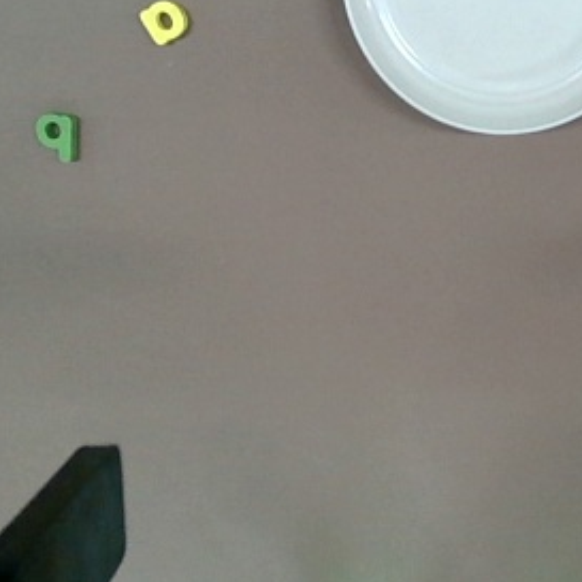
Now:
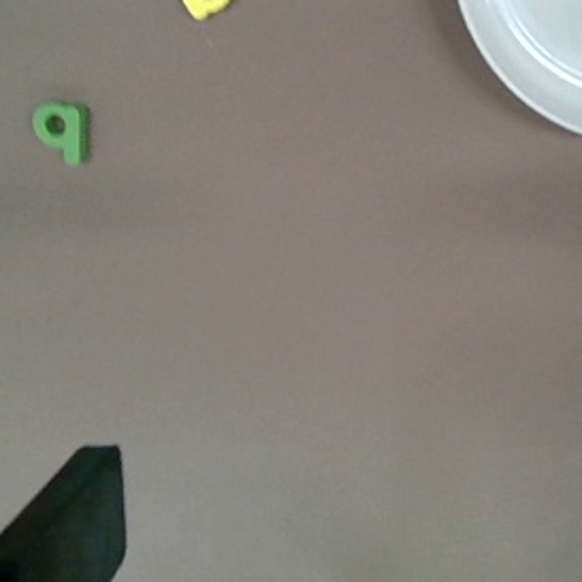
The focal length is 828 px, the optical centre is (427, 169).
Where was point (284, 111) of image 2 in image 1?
[228, 117]
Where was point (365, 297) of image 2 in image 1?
[298, 270]
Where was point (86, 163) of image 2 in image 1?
[76, 161]
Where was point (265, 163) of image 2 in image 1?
[215, 159]
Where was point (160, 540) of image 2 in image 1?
[136, 492]
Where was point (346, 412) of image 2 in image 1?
[287, 372]
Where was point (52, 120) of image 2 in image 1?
[50, 127]
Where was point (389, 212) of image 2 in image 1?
[313, 198]
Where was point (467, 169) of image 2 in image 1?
[373, 161]
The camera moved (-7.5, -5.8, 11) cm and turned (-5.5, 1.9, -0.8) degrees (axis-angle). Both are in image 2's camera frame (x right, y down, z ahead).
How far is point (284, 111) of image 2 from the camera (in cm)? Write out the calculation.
Match in image 1: (228, 117)
Lens distortion: small
Corrected for the turn = (228, 117) rotated by (5.5, -1.9, 0.8) degrees = (198, 33)
Shift in x = 198 - 284 = -86 px
Pixels from centre = 198 - 427 = -229 px
Depth = (focal length * move right - pixels from centre * move ahead) / shift = (828 * (-7.5) - (-229) * 11) / (-86) = (-6210 - (-2519)) / (-86) = -3691 / (-86) = 42.9 cm
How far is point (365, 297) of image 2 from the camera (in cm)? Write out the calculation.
Match in image 1: (298, 270)
Lens distortion: small
Corrected for the turn = (298, 270) rotated by (5.5, -1.9, 0.8) degrees = (270, 188)
Shift in y = 188 - 297 = -109 px
Pixels from centre = 188 - 169 = 19 px
Depth = (focal length * move down - pixels from centre * move ahead) / shift = (828 * (-5.8) - 19 * 11) / (-109) = (-4802.4 - 209) / (-109) = -5011.4 / (-109) = 46.0 cm
